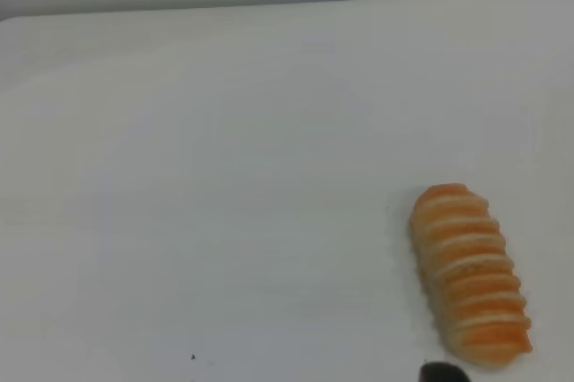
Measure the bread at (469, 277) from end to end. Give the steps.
Real size ≈ 14.7 cm
Edge pixels: (436, 185), (501, 366)
Size in pixels = √((501 - 436)² + (366 - 185)²) = 192 px
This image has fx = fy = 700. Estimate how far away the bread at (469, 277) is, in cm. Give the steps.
Depth = focal length · real size / size in pixels = 700 · 14.7 / 192 = 53.6 cm
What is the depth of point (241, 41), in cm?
66.4
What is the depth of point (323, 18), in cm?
67.7
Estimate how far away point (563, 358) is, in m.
0.510
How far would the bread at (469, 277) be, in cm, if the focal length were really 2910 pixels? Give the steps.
Depth = focal length · real size / size in pixels = 2910 · 14.7 / 192 = 222.8 cm
